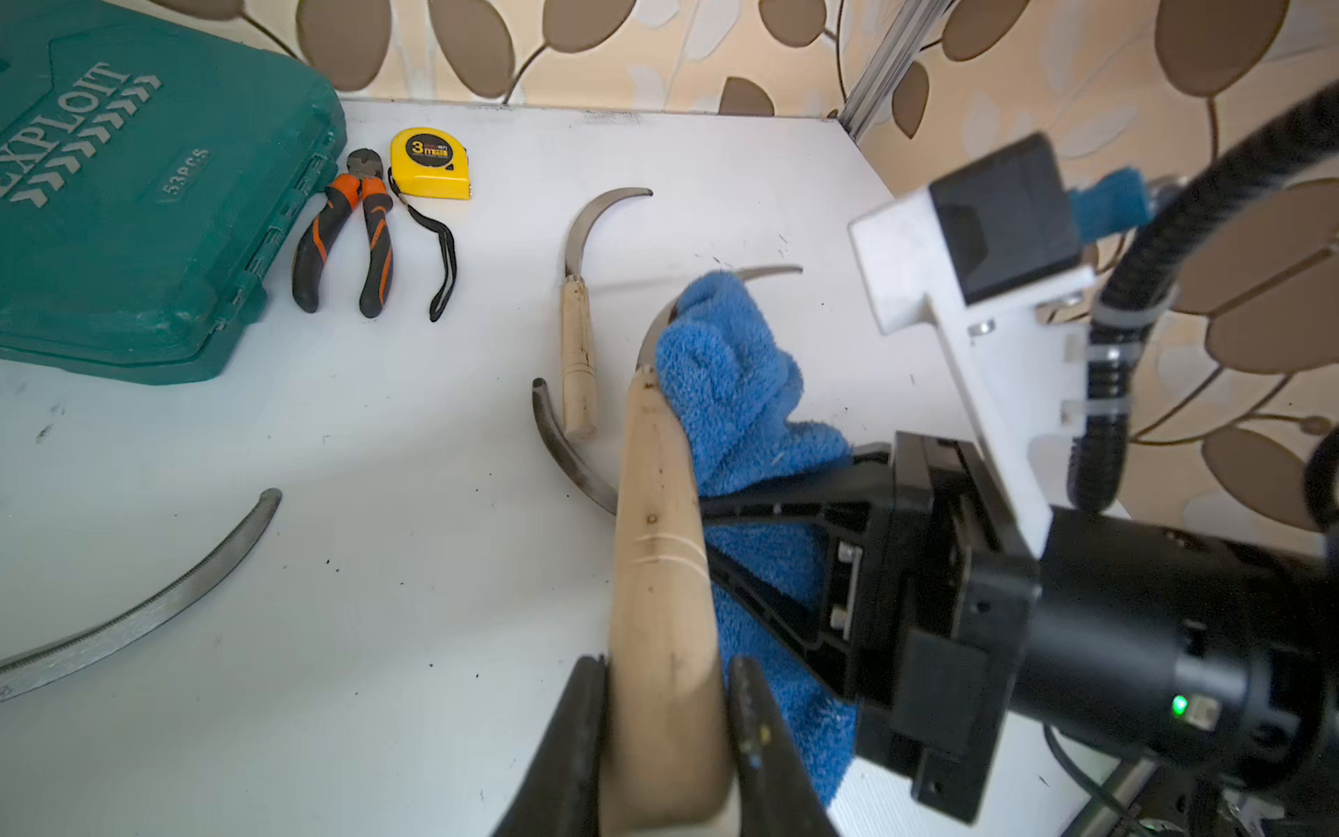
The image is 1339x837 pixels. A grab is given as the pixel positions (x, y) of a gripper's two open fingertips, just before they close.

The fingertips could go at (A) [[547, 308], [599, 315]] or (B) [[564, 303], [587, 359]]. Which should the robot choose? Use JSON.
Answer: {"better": "A", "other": "too_narrow"}

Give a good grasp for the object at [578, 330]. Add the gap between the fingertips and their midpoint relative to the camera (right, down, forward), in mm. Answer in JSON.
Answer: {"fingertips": [[547, 322], [600, 326]], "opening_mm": 41, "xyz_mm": [-74, -69, 372]}

